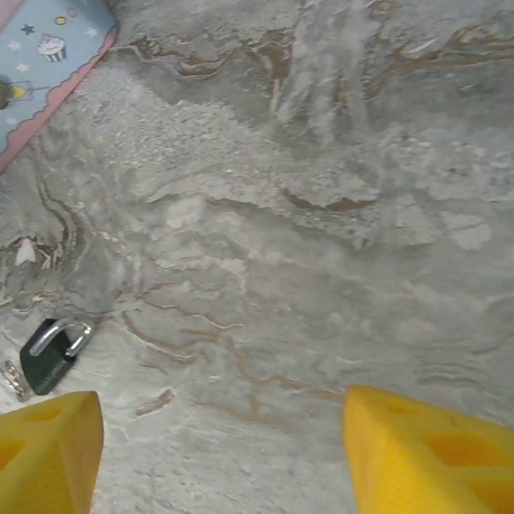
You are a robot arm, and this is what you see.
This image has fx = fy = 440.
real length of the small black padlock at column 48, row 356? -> roughly 4.4 centimeters
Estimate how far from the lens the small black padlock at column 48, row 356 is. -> roughly 23.8 centimeters
